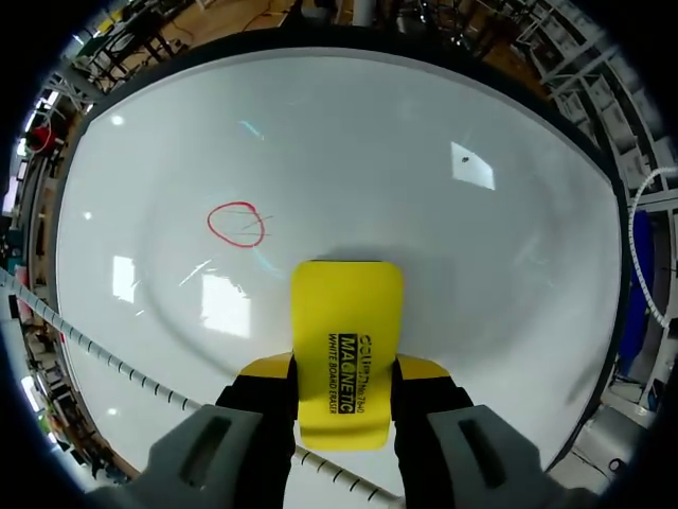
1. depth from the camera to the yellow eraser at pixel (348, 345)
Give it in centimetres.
I'd estimate 8.5 centimetres.
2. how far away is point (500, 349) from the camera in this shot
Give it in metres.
Roughly 0.124 metres from the viewpoint.
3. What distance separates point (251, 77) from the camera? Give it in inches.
Roughly 4.7 inches.
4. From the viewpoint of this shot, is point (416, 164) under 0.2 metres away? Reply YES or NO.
YES.
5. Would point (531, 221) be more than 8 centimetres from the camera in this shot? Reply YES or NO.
YES.
